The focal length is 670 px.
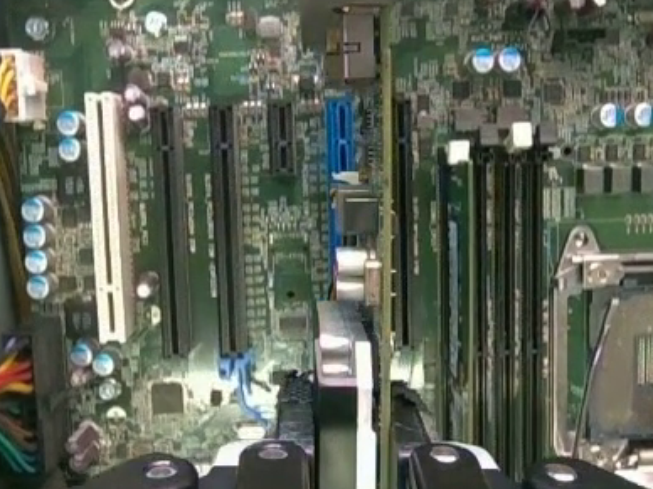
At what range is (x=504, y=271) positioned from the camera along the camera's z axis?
244 mm

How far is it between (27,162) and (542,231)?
0.19m

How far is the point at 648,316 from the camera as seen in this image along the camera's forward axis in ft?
0.82

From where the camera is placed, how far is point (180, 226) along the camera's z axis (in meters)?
0.24

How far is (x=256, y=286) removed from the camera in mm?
243

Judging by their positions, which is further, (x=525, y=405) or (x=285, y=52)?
(x=525, y=405)

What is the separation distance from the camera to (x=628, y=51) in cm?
23.6

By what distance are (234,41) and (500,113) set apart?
98 millimetres

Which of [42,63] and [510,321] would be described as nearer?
[42,63]

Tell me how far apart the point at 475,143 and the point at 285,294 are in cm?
8.7

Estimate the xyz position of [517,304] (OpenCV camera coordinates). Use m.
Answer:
(0.070, 0.022, 0.248)

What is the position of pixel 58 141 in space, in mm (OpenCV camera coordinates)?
(-95, -36, 231)

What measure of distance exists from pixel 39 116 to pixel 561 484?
0.653 ft

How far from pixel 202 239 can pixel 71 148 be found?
0.06 metres

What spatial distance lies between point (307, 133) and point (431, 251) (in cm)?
6.2

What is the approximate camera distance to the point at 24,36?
0.23m

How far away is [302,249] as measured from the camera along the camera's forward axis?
242 mm

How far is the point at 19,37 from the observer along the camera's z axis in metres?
0.23

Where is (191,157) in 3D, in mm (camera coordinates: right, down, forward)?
(-49, -32, 236)

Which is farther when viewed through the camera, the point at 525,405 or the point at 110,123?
the point at 525,405

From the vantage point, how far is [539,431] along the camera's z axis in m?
0.26
